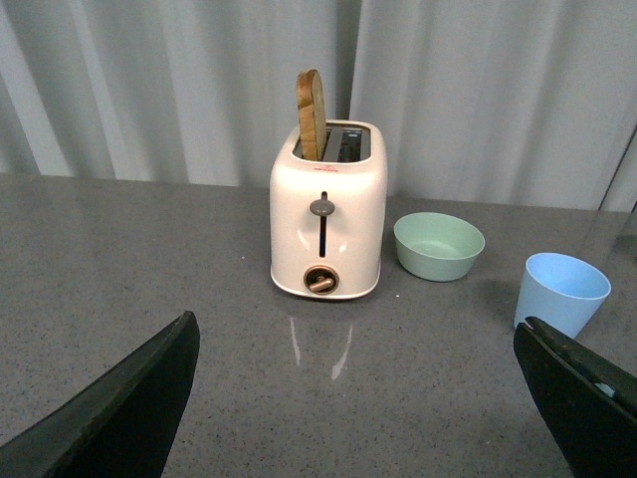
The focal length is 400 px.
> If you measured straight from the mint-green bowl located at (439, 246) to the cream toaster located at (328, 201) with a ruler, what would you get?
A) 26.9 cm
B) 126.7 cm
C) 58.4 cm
A
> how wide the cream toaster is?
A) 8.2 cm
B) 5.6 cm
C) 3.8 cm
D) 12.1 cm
D
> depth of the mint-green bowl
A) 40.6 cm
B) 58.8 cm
B
